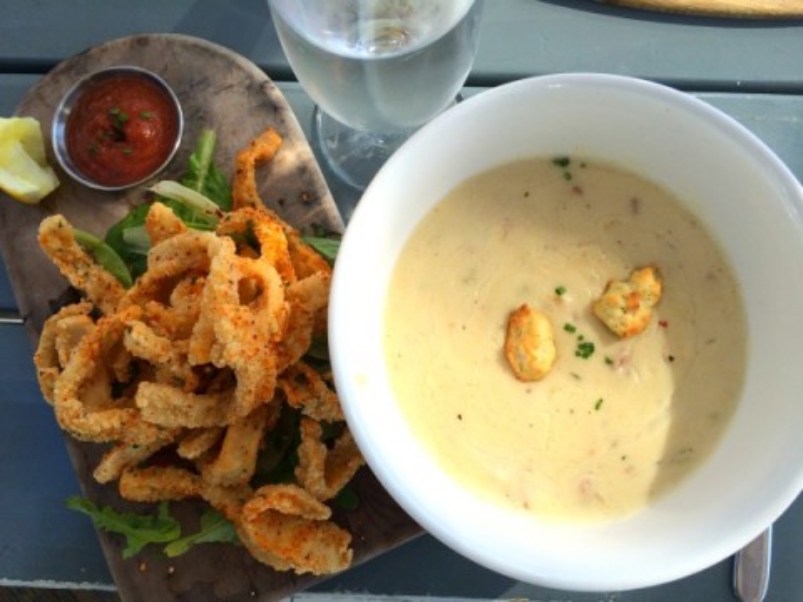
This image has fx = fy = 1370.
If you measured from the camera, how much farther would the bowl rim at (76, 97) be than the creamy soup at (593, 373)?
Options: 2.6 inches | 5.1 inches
5.1 inches
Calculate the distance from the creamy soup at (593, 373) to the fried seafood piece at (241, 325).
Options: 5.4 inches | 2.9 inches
5.4 inches
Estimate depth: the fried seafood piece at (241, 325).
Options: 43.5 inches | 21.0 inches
21.0 inches
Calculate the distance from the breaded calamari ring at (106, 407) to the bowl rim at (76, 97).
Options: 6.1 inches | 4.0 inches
6.1 inches
